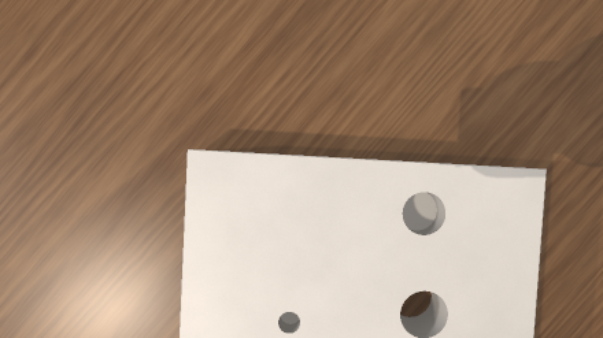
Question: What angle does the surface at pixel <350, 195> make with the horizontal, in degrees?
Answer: 0 deg

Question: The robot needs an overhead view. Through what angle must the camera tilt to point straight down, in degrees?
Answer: 1 deg

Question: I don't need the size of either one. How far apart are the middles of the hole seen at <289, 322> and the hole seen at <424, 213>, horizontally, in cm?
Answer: 8.8 centimeters

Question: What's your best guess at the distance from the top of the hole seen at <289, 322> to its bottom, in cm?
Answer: 1.6 centimeters

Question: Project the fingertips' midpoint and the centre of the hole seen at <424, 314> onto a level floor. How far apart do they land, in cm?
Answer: 7.1 centimeters

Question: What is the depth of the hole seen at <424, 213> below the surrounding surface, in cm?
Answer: 1.8 centimeters

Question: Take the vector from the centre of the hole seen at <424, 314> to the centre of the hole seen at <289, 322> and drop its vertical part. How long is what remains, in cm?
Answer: 6.9 centimeters

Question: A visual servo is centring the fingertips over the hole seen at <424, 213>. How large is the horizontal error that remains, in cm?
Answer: 7.3 centimeters

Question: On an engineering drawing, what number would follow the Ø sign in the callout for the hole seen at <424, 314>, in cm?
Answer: 2.4 centimeters

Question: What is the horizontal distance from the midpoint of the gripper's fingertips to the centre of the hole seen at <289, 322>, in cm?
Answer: 2.6 centimeters

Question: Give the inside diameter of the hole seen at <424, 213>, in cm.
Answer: 2.2 centimeters

